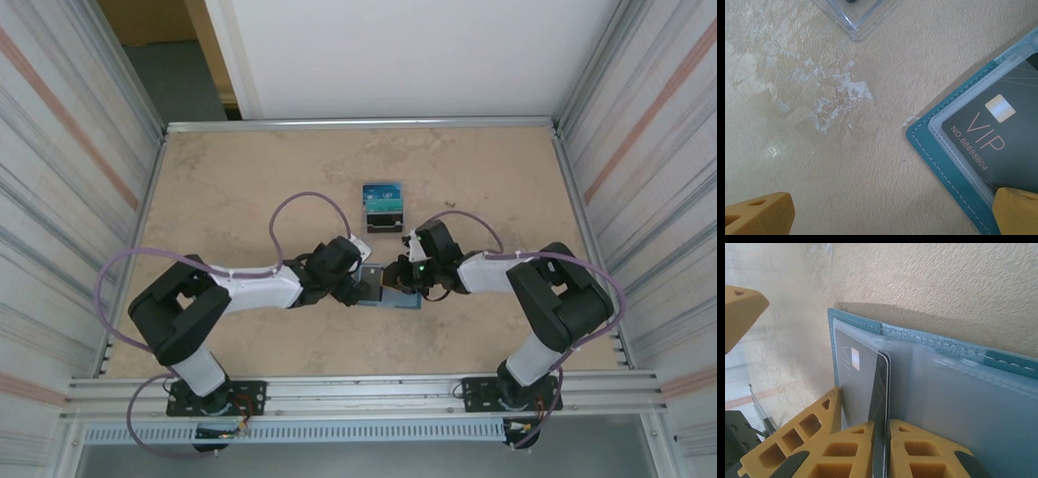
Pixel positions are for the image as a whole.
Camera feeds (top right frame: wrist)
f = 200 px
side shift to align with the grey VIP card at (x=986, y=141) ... right: 4.6 cm
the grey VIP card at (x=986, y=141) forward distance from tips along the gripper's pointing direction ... 1.7 cm
